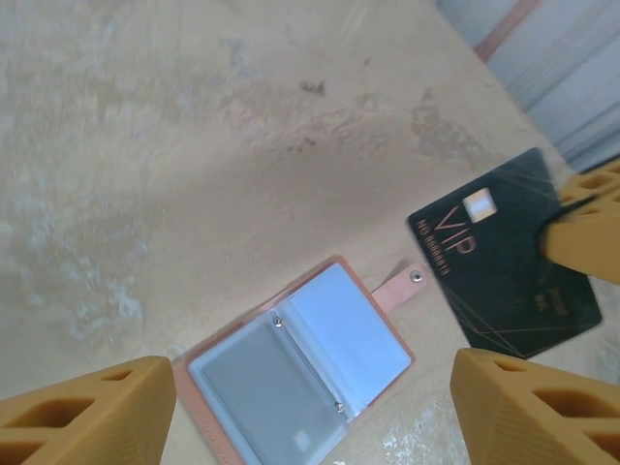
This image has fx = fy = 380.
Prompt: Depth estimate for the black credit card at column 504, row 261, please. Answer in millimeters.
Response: Approximately 145 millimeters.

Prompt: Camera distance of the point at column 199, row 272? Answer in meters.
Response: Approximately 0.274 meters.

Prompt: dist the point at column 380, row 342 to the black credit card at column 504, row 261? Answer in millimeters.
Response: Approximately 167 millimeters.

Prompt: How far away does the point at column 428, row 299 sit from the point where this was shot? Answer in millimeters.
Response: Approximately 337 millimeters.

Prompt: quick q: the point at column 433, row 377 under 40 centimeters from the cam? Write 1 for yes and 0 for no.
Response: 1

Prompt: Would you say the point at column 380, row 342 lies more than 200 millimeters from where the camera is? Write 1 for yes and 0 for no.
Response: 1

